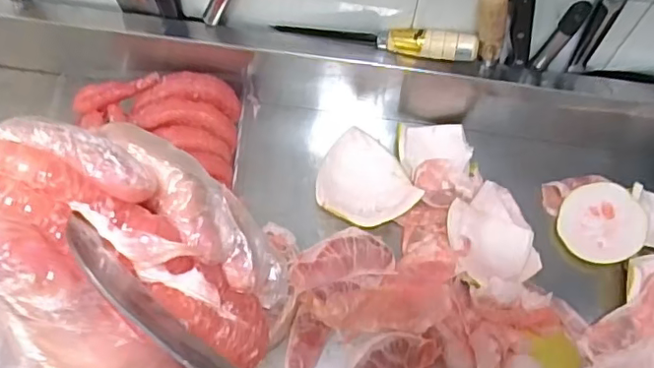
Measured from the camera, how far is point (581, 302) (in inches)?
22.72

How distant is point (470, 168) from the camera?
61.0 cm

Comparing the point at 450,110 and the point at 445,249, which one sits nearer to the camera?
the point at 445,249

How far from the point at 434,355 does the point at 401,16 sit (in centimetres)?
32.9

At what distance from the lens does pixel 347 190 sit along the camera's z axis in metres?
0.593

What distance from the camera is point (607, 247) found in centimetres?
57.2

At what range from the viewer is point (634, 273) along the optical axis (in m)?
0.551

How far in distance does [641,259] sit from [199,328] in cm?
52.4

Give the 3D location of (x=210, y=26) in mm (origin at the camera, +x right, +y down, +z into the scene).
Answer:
(-121, -164, 585)

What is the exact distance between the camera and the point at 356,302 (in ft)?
1.732

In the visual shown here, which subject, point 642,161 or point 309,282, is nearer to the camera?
point 309,282

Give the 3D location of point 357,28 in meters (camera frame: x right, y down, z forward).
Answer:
(0.031, -0.159, 0.575)

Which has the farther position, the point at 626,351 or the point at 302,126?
the point at 302,126

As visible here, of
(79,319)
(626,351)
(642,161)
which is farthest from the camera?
(642,161)

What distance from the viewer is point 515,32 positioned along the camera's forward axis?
0.524 m

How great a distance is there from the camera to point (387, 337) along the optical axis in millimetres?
521

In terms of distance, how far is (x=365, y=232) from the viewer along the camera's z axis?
0.571 m

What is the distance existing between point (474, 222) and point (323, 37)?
247 millimetres

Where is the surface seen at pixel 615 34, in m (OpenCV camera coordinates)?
(0.269, -0.140, 0.528)

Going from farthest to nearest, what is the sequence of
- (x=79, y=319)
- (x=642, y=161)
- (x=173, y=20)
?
(x=642, y=161) → (x=173, y=20) → (x=79, y=319)

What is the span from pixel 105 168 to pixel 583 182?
0.564m

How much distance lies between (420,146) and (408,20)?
0.440 feet

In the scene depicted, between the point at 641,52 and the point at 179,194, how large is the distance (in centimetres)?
52.5
